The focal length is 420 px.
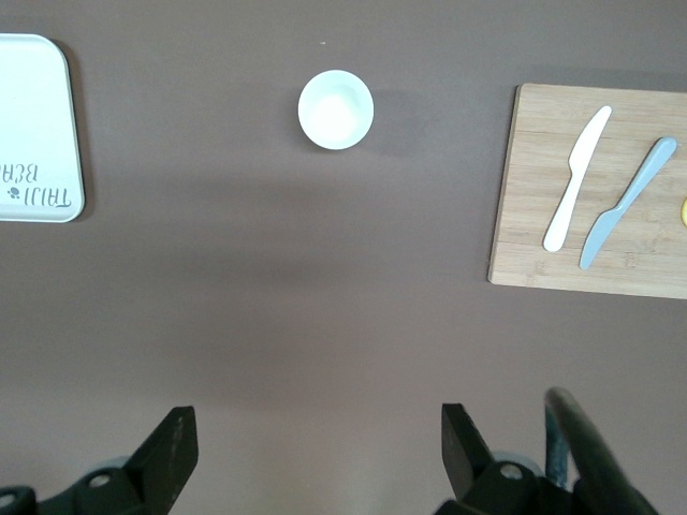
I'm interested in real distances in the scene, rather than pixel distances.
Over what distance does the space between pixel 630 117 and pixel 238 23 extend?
1.510ft

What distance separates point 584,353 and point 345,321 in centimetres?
32.4

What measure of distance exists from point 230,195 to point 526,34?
0.40 metres

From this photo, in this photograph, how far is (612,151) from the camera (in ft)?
1.56

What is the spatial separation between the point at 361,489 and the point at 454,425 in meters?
0.57

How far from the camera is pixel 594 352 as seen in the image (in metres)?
0.55

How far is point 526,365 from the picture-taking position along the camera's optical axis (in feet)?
1.84

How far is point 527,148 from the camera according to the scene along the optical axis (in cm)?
47.9

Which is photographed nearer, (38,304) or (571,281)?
(571,281)

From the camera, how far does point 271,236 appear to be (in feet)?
1.75

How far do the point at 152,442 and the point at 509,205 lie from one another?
0.47 metres

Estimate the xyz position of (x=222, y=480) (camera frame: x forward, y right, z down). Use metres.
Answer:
(0.630, -0.188, 0.338)

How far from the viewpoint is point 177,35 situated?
48.2cm

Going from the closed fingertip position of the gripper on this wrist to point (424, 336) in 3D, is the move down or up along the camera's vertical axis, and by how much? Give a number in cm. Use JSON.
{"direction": "down", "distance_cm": 4.4}

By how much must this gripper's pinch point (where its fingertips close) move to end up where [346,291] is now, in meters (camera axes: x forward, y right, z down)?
(0.383, 0.011, -0.018)

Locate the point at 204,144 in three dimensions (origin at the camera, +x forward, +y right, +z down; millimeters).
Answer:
(510, -174, -142)

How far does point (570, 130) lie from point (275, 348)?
1.498ft

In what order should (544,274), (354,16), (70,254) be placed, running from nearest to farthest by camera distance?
(354,16) < (544,274) < (70,254)

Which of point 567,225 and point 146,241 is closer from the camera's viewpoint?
point 567,225

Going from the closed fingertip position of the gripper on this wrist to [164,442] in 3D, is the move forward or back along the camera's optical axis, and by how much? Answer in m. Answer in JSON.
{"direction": "back", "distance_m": 0.041}

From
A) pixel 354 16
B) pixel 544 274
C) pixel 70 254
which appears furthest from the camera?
pixel 70 254

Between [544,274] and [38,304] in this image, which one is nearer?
[544,274]

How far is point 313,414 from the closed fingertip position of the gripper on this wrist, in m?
0.46

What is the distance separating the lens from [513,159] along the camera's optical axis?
48.4cm

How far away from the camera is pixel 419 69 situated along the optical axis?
47.8cm

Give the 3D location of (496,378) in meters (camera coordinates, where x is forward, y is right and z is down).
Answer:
(0.567, 0.206, 0.163)

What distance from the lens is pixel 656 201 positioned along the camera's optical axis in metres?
0.49
